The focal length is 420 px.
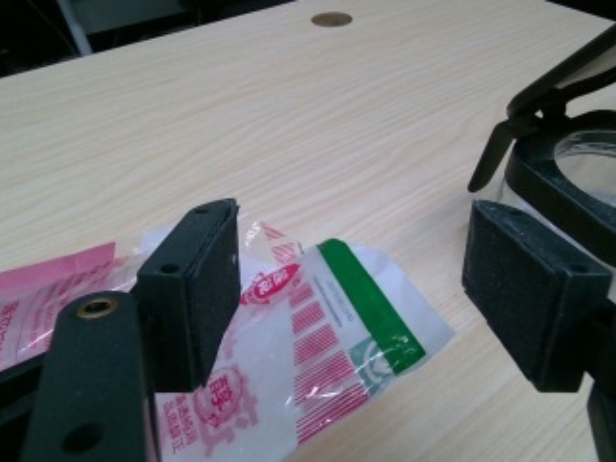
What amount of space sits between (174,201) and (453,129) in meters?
0.219

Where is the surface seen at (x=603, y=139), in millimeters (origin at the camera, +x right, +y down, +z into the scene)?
(134, -42, 183)

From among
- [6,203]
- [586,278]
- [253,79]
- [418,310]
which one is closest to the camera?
[586,278]

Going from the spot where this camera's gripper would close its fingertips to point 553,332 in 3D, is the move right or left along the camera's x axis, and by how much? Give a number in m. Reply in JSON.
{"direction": "right", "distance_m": 0.030}

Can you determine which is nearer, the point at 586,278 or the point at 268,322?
the point at 586,278

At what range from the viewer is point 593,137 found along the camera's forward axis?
0.184m

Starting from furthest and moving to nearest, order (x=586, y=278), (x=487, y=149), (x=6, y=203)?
1. (x=6, y=203)
2. (x=487, y=149)
3. (x=586, y=278)

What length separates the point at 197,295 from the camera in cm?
7.6

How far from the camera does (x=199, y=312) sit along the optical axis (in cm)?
7.8

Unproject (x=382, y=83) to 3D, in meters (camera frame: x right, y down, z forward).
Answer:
(0.069, -0.137, 0.385)

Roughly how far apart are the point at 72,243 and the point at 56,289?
7.7 cm

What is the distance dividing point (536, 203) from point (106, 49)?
1.776 metres

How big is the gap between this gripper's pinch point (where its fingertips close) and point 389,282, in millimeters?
43

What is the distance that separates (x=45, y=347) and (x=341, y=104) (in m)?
0.282

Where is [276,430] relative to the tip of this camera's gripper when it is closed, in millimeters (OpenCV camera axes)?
(-24, 56, 21)

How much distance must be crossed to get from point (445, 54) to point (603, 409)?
425 millimetres

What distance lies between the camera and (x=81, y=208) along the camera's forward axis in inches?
11.22

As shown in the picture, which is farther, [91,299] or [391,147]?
[391,147]

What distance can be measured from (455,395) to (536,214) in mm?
88

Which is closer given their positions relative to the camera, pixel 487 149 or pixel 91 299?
pixel 91 299

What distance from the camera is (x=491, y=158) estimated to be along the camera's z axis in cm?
22.2

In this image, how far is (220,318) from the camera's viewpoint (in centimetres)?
9.0

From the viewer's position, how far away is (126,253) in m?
0.251

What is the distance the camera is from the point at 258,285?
18.9 centimetres

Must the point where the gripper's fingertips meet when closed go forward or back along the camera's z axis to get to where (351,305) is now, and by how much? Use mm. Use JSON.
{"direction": "forward", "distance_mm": 38}

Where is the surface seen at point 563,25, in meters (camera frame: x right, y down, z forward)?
(0.293, -0.236, 0.465)

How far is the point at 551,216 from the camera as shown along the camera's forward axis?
16.0cm
